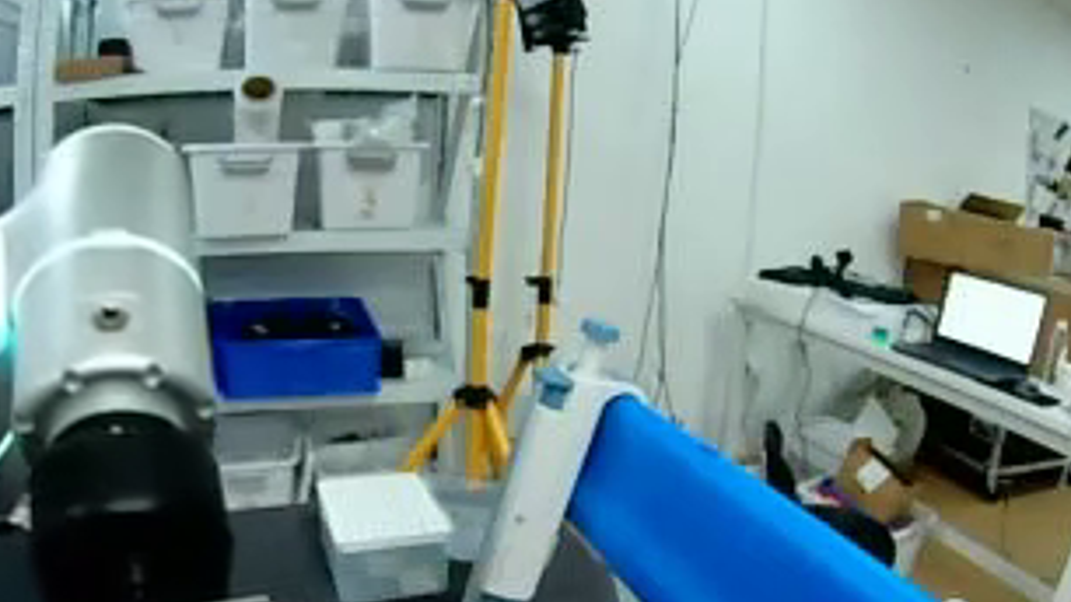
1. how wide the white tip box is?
about 117 mm
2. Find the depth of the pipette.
about 350 mm
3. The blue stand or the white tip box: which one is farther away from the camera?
the white tip box
